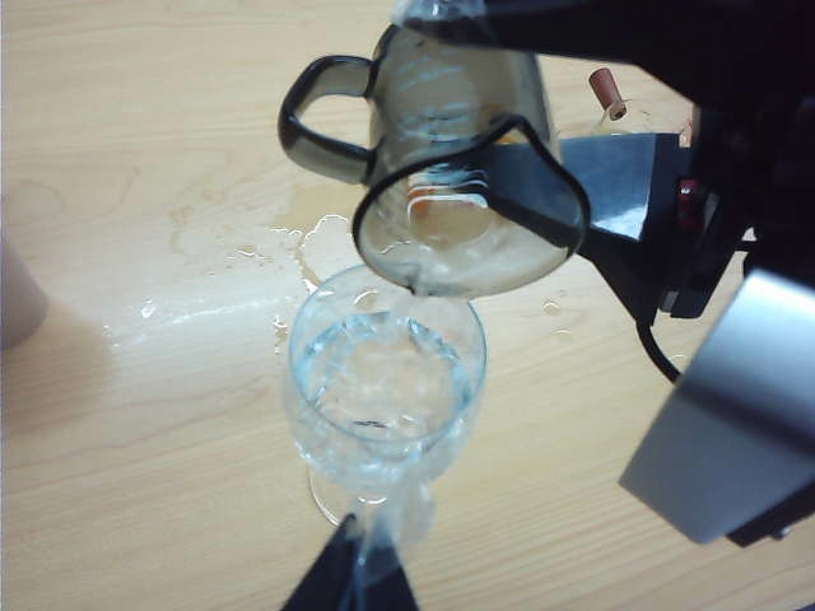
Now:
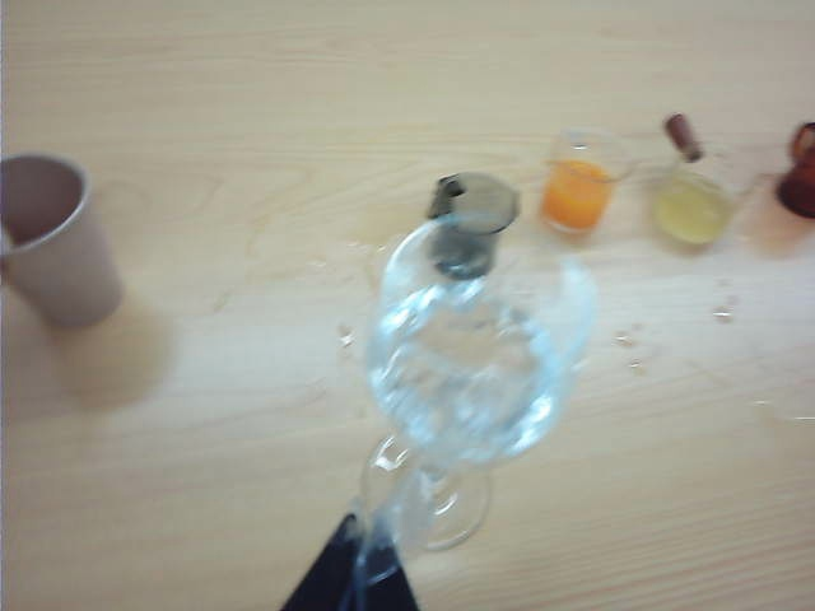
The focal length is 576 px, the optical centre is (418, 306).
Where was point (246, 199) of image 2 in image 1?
[165, 190]
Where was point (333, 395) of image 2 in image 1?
[272, 392]
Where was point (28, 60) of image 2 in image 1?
out of view
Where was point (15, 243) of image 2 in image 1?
out of view
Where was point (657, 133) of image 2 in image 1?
[580, 87]
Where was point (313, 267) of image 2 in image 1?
[243, 260]
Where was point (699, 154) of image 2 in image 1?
[624, 111]
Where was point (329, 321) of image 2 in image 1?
[263, 316]
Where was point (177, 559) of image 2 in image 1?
[135, 569]
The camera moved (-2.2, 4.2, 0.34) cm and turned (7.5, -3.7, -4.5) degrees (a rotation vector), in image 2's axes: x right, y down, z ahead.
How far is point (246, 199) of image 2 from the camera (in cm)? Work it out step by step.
Match in image 1: (165, 190)
Lens distortion: small
Corrected for the turn = (165, 190) rotated by (-7.5, 3.7, 4.5) degrees = (219, 252)
Disparity in y = 252 - 199 = 53 px
Pixels from centre = 252 - 306 = -54 px
Depth = (focal length × move down - pixels from centre × move ahead) / disparity = (576 × 4.2 - (-54) × 0.34) / 53 = (2419.2 - (-18.36)) / 53 = 2437.56 / 53 = 46.0 cm
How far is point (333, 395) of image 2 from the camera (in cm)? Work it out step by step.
Match in image 1: (272, 392)
Lens distortion: small
Corrected for the turn = (272, 392) rotated by (-7.5, 3.7, 4.5) degrees = (298, 459)
Disparity in y = 459 - 395 = 64 px
Pixels from centre = 459 - 306 = 153 px
Depth = (focal length × move down - pixels from centre × move ahead) / disparity = (576 × 4.2 - 153 × 0.34) / 64 = (2419.2 - 52.02) / 64 = 2367.18 / 64 = 37.0 cm
